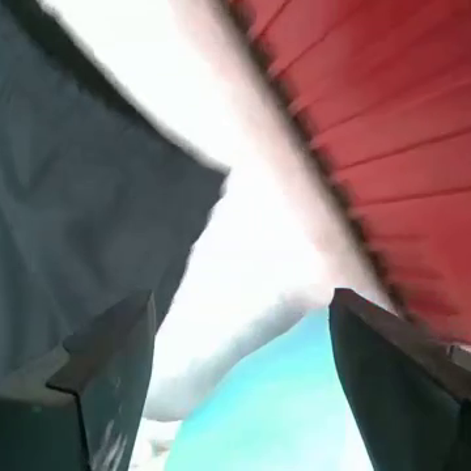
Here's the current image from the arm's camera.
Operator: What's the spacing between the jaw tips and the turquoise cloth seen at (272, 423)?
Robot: about 16.9 cm
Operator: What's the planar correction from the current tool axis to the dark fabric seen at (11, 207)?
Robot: left by 13.4 cm, down by 2.2 cm
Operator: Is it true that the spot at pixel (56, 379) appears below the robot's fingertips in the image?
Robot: yes
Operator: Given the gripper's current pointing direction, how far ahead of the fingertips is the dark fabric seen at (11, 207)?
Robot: about 16.5 cm
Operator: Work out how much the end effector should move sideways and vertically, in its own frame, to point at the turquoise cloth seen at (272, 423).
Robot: right by 3.1 cm, down by 13.4 cm
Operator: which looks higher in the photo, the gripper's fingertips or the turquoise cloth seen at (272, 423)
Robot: the gripper's fingertips
